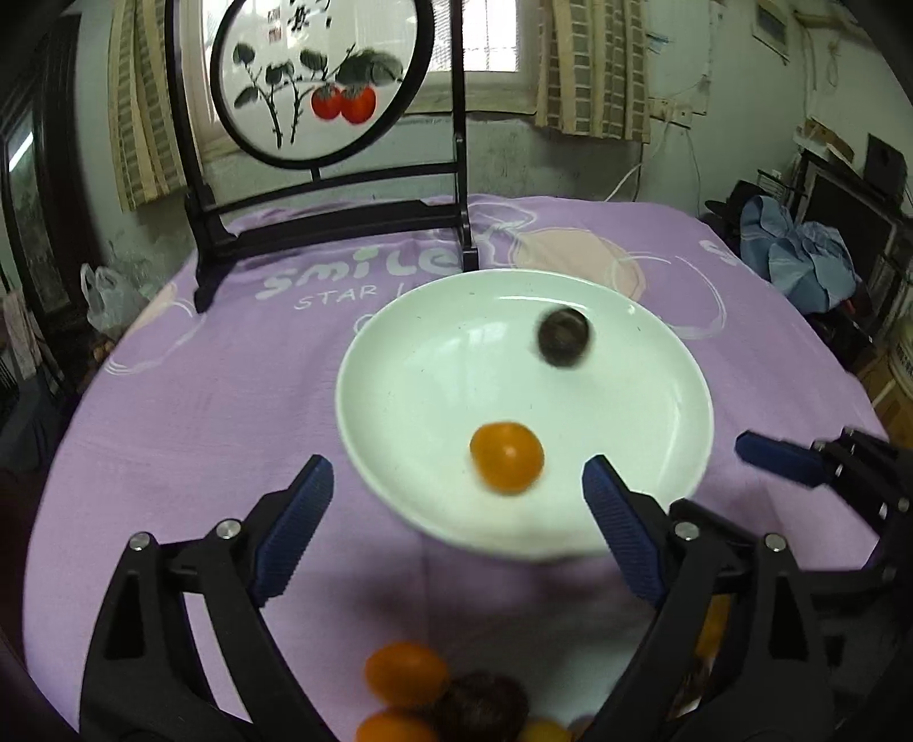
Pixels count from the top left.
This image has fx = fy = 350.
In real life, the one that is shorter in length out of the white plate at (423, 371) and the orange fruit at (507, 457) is the orange fruit.
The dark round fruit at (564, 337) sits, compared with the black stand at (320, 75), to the right in the photo.
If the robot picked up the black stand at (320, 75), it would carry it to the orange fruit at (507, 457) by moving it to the right in the frame.
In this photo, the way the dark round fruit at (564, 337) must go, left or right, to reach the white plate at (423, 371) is left.
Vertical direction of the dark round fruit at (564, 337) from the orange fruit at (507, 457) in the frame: up
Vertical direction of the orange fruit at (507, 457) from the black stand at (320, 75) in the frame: down
